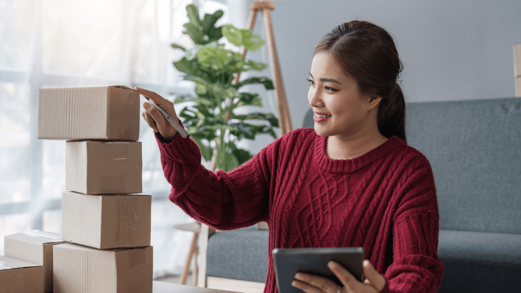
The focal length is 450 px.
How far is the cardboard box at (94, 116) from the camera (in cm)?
84.5
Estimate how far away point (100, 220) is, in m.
0.846
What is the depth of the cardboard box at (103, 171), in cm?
83.7
